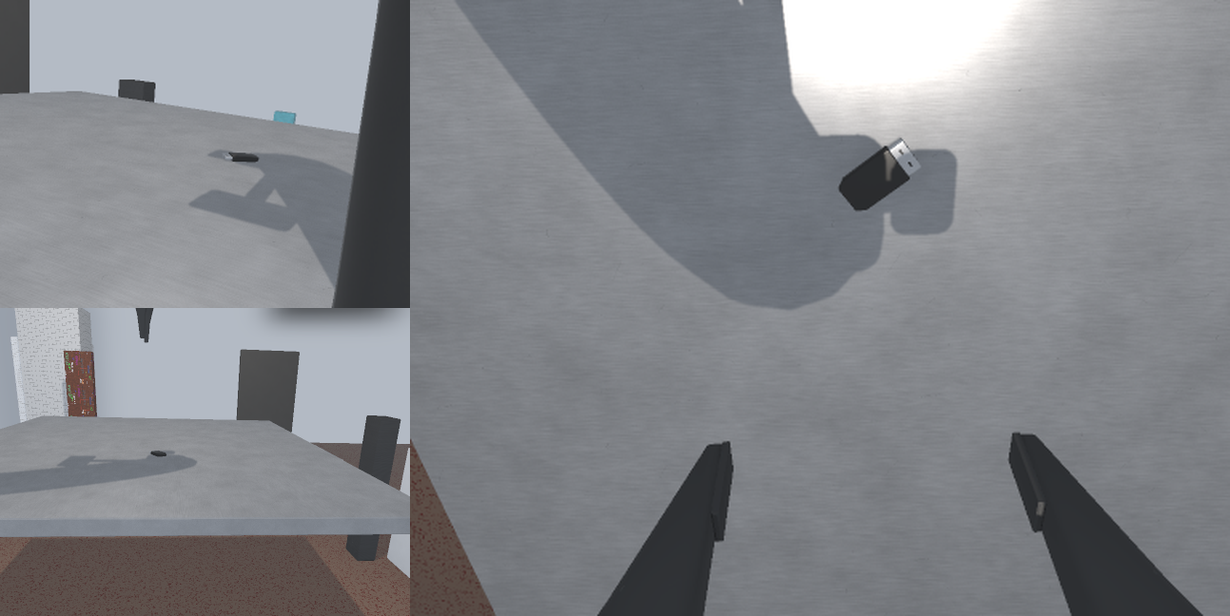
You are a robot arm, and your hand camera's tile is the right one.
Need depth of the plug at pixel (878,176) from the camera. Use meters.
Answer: 0.414m
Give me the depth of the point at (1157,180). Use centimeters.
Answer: 42.1cm
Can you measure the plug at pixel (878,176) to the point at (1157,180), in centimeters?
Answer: 17.5cm
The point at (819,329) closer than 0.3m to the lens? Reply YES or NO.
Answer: NO
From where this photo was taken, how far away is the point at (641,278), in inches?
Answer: 18.3in
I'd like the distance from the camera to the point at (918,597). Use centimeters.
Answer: 64.3cm
